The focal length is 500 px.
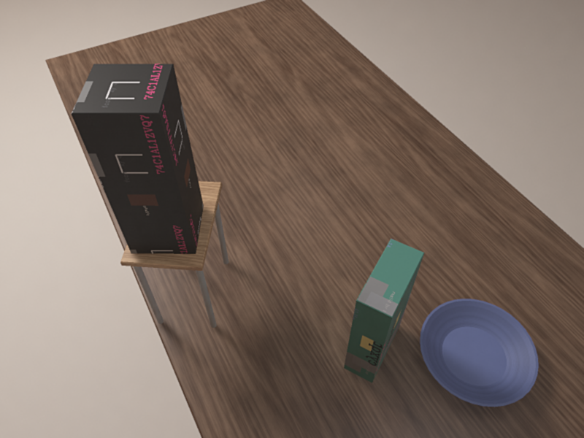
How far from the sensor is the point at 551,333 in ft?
2.235

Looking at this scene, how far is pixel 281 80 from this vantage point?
104.8 centimetres

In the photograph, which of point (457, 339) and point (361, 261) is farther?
point (361, 261)

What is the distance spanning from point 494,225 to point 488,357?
232 mm

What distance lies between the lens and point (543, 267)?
0.749 meters

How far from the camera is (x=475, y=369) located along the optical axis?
0.645 m

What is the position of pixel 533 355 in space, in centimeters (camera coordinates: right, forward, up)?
(30.6, 63.7, -17.3)

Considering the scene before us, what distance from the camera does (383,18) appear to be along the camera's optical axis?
95.02 inches

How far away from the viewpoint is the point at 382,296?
1.709 feet

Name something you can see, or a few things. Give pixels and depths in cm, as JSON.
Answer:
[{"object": "box", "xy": [381, 309], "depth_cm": 51.1}]

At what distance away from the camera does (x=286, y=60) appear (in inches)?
43.13

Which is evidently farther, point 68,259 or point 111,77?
point 68,259

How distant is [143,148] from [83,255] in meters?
1.215

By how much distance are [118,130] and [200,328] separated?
0.344m

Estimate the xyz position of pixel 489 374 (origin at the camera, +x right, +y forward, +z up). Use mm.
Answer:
(252, 641, -198)

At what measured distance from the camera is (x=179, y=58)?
110.3 cm

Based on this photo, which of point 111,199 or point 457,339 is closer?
point 111,199

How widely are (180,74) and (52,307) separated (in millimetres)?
795
